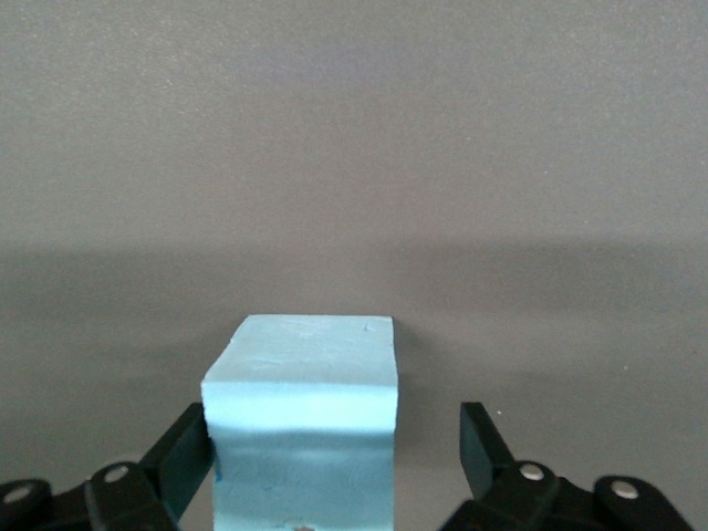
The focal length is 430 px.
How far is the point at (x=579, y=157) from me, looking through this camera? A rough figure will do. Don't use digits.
Seventeen centimetres.

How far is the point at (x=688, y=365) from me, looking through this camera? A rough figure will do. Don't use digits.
Nineteen centimetres.

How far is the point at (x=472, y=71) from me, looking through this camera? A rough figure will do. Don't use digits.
Sixteen centimetres.

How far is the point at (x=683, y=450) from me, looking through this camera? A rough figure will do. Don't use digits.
Twenty centimetres.

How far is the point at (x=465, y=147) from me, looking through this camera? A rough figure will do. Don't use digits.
Seventeen centimetres.

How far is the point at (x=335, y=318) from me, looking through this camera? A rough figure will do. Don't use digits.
Eighteen centimetres.

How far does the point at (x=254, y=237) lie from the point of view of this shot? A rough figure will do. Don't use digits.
Eighteen centimetres.

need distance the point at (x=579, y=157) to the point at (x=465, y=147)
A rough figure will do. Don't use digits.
Five centimetres.

